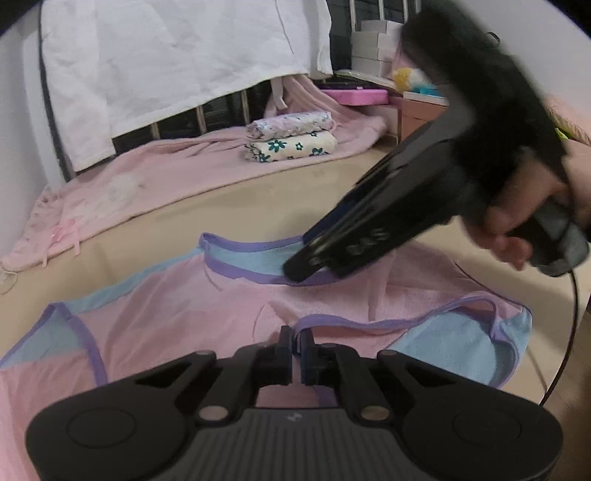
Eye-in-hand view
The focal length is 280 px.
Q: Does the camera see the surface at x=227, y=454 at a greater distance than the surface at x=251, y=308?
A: No
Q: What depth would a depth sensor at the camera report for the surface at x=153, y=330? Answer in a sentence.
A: The camera is 20.5 centimeters from the surface at x=153, y=330.
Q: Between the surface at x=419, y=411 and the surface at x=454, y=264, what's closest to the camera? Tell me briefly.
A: the surface at x=419, y=411
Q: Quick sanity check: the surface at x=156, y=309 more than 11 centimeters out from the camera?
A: Yes
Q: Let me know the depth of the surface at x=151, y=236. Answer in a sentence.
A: It's 33.7 centimeters away.
